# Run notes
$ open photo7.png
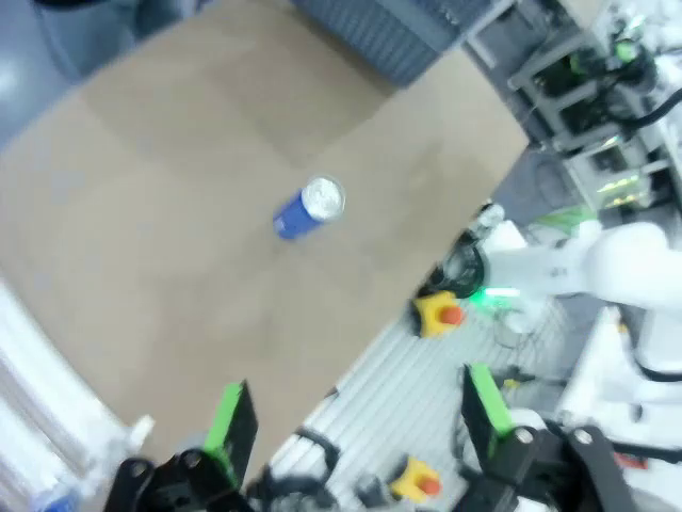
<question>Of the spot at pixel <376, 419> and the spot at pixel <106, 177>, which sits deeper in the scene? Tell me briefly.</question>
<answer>The spot at pixel <376, 419>.</answer>
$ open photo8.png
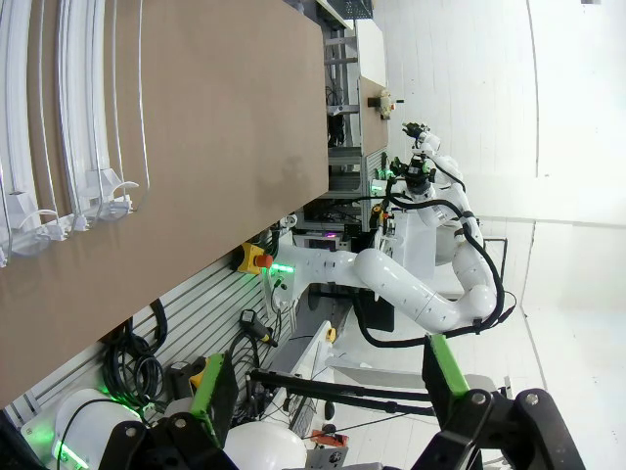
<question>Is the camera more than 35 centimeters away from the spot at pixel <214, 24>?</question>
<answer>Yes</answer>
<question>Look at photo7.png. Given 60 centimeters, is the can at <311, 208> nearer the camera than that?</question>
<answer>Yes</answer>
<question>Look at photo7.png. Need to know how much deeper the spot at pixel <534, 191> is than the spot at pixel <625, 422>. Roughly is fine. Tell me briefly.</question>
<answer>The spot at pixel <534, 191> is farther by 145 centimeters.</answer>
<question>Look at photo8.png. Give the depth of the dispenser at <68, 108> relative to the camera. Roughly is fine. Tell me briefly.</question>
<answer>The dispenser at <68, 108> sits about 31 centimeters away.</answer>
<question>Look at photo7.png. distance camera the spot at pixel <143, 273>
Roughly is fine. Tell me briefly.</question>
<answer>Estimated at 45 centimeters.</answer>
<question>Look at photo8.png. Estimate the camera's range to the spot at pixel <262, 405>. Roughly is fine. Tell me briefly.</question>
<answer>Close to 99 centimeters.</answer>
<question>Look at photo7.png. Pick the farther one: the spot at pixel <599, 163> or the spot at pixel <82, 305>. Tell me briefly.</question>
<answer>The spot at pixel <599, 163>, it's more distant.</answer>
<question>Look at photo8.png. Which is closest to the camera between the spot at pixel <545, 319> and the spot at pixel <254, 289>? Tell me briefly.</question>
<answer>I'd say the spot at pixel <254, 289>.</answer>
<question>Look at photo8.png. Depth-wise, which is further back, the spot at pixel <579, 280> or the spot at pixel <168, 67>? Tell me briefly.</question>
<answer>Looks like the spot at pixel <579, 280>.</answer>
